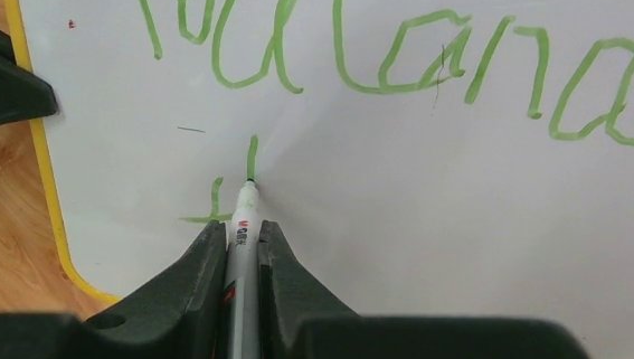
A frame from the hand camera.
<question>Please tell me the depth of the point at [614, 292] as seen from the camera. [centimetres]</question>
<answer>Somewhere near 20.0 centimetres.</answer>
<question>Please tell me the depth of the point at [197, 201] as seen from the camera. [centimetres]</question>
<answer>Somewhere near 20.0 centimetres.</answer>
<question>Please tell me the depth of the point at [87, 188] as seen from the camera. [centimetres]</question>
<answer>Somewhere near 20.3 centimetres.</answer>
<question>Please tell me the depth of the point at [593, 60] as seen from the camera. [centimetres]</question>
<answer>Somewhere near 15.6 centimetres.</answer>
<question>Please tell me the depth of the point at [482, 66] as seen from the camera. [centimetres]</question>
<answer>Somewhere near 16.0 centimetres.</answer>
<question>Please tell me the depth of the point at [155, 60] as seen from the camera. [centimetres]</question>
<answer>Somewhere near 16.9 centimetres.</answer>
